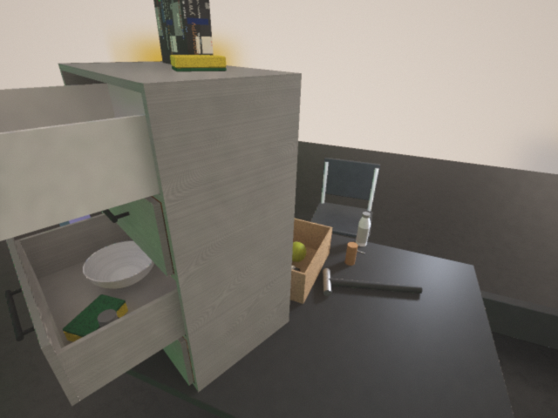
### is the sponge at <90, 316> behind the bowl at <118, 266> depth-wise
No

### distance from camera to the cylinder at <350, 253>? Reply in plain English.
The distance from the camera to the cylinder at <350, 253> is 112.1 centimeters.

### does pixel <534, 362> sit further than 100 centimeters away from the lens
Yes

